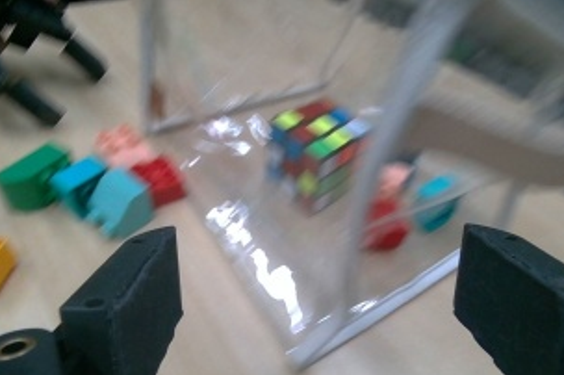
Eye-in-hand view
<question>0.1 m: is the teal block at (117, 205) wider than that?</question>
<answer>No</answer>
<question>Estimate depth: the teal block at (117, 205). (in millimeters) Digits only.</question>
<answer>264</answer>
